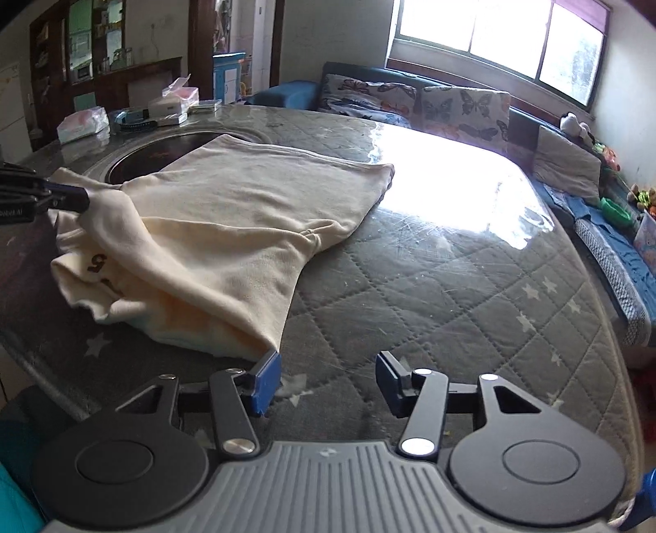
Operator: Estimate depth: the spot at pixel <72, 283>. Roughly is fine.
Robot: approximately 18 cm
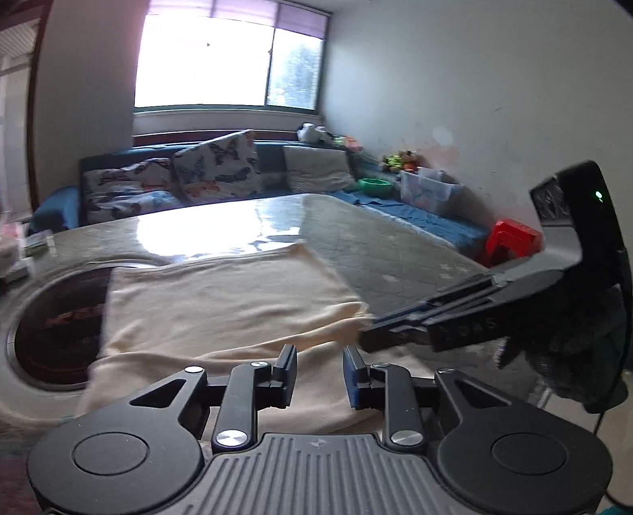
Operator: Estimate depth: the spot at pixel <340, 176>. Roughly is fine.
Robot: approximately 248 cm
